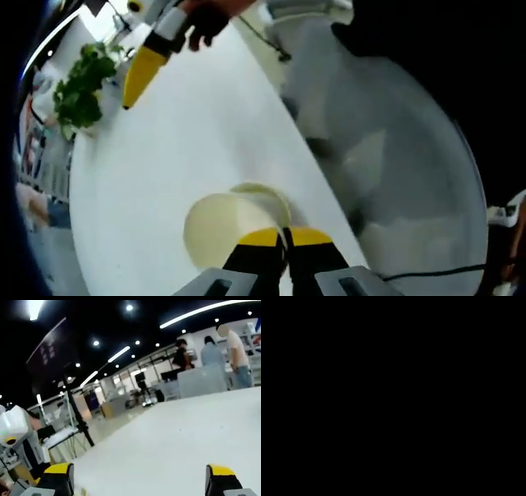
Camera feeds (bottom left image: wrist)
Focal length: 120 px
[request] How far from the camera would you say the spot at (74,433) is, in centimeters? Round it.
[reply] around 65 centimeters
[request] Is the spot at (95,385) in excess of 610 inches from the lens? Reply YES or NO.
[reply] NO
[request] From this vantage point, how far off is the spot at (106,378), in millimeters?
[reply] around 6312 millimeters
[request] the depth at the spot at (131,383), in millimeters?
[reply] around 6494 millimeters
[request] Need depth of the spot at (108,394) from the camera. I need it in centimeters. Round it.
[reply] around 604 centimeters
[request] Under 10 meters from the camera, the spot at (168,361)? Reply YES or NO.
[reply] YES
